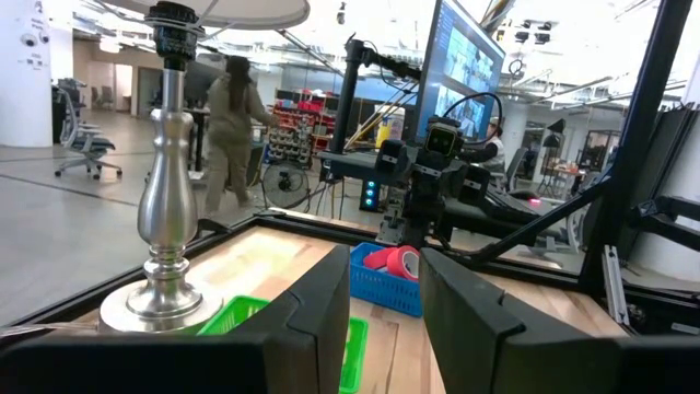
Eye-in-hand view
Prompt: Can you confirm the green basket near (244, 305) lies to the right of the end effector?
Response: no

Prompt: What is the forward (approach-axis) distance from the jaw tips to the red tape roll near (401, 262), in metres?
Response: approx. 0.357 m

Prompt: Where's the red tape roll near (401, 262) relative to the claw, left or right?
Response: right

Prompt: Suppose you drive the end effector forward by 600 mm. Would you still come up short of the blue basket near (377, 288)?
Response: no

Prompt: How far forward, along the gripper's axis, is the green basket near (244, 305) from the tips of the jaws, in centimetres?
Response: approx. 21.6 cm

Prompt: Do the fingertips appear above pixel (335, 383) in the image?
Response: yes

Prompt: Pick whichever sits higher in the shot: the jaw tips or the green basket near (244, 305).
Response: the jaw tips

